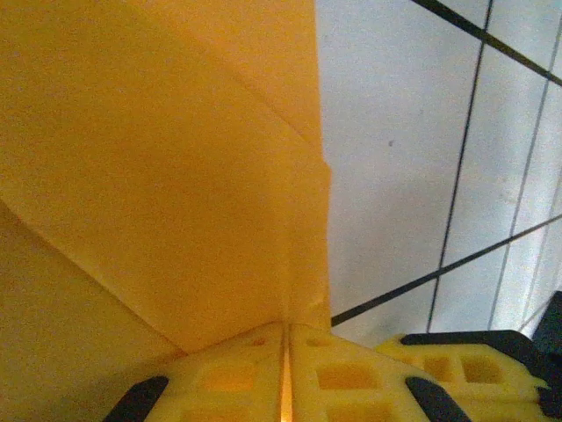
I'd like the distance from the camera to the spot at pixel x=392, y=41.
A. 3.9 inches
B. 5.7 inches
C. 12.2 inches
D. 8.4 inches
A
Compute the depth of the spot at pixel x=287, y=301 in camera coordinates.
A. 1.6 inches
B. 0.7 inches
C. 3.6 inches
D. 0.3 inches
C
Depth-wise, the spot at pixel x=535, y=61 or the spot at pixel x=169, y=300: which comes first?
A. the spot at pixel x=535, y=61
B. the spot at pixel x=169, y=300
B
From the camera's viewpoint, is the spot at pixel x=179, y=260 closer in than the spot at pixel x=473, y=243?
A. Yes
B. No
A
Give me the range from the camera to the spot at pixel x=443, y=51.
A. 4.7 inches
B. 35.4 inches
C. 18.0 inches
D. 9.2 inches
A
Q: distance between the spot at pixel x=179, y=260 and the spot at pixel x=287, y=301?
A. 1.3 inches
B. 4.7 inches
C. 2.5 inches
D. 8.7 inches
A
